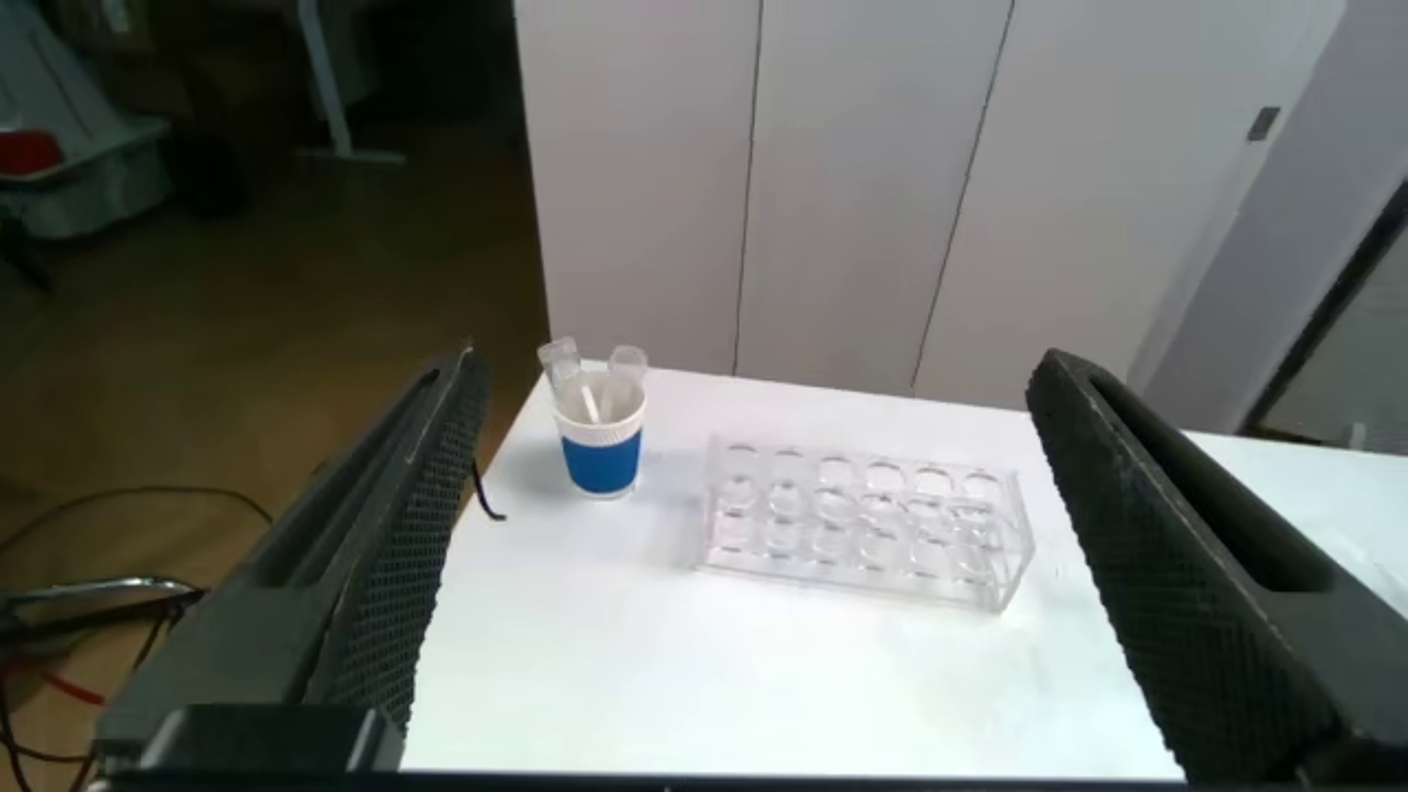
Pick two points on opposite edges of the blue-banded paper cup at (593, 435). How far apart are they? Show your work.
Physical span: about 6.3 cm
Opposite edges: (562, 435), (641, 435)
Span in the image = 641 - 562 = 79 px
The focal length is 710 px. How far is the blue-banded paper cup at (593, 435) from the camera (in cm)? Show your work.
Distance = focal length * physical span / span in the image = 710 * 6.3 / 79 = 56.6 cm
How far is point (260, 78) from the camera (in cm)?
304.4
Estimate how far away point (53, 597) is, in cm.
125.5
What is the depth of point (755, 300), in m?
1.476
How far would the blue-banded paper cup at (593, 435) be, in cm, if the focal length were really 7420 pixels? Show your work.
Distance = focal length * physical span / span in the image = 7420 * 6.3 / 79 = 591.7 cm
